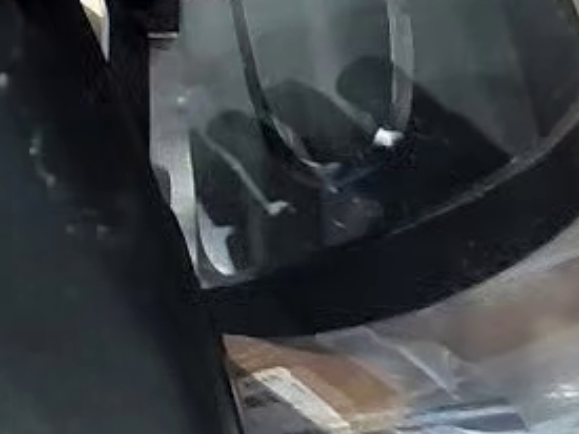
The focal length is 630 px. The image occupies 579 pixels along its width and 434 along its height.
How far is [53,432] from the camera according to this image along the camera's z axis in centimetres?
7.3

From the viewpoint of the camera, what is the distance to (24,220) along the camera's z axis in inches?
2.22

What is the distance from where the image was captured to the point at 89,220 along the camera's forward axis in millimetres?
61

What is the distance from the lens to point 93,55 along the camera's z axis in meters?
0.06

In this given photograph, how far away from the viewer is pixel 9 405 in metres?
0.07

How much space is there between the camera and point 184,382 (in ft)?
0.26

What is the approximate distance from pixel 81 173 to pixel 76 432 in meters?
0.03

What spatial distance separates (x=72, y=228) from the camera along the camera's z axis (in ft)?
0.20

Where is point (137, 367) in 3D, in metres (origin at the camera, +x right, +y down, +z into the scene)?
(-0.017, 0.017, 0.072)

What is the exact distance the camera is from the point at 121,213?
6.4 centimetres

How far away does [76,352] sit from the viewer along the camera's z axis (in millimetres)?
67

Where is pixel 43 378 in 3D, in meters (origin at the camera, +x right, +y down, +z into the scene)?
(-0.027, 0.018, 0.067)

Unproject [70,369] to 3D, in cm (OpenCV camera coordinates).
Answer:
(-2.4, 1.7, 6.8)
